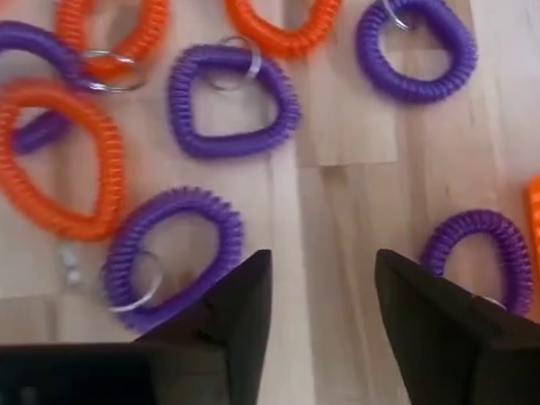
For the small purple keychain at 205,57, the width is 2 inches.
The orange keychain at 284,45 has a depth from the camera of 6 inches.
